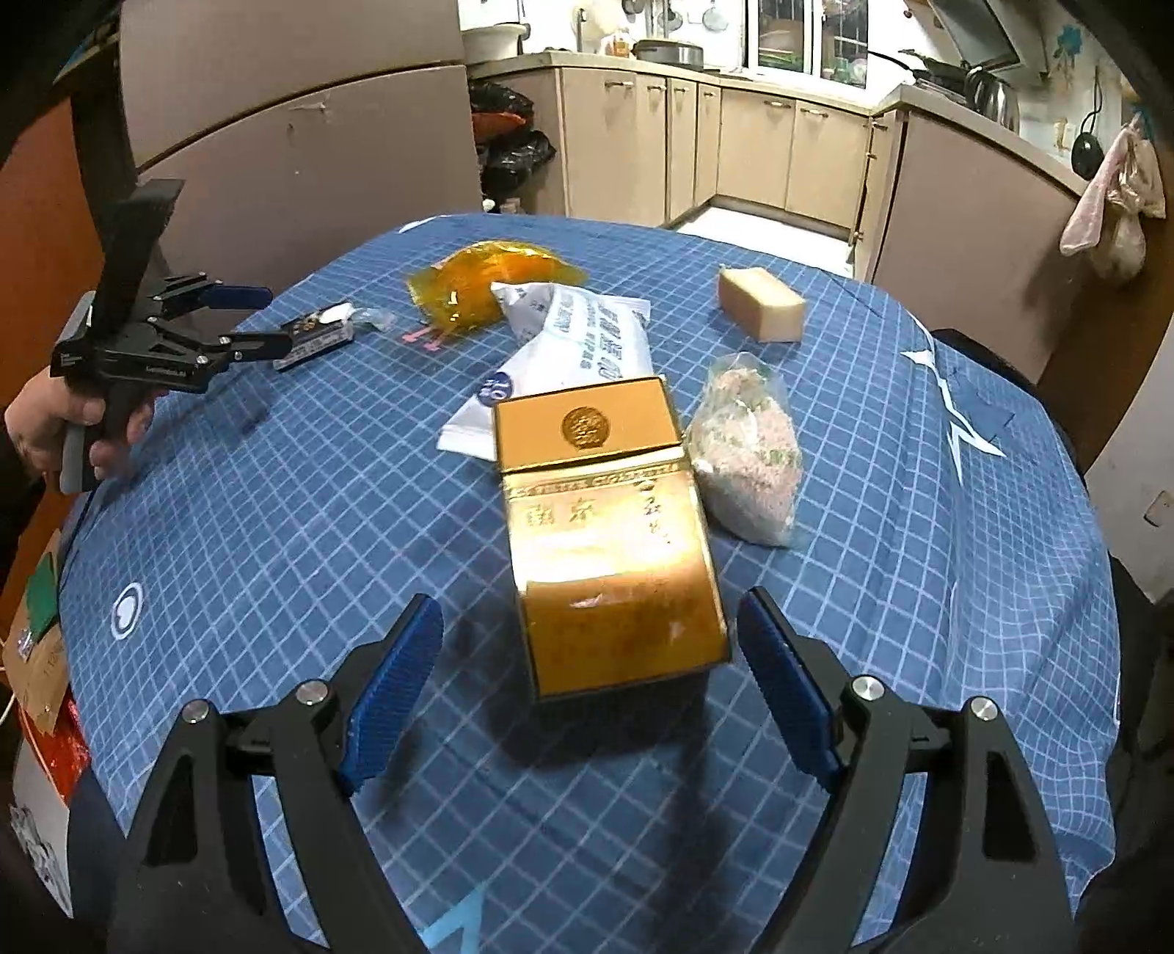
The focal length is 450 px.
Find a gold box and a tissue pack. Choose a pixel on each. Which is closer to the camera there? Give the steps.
Gold box: pixel (610, 544), depth ~ 11.9 cm
Tissue pack: pixel (316, 338), depth ~ 25.7 cm
Compare the depths: 11.9 < 25.7
Closer: gold box
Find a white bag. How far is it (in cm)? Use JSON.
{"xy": [580, 346], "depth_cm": 16.5}
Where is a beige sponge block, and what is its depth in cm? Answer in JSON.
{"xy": [760, 301], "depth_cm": 22.5}
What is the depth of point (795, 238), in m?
1.81
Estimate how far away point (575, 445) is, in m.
0.13
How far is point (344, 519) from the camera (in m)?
0.17
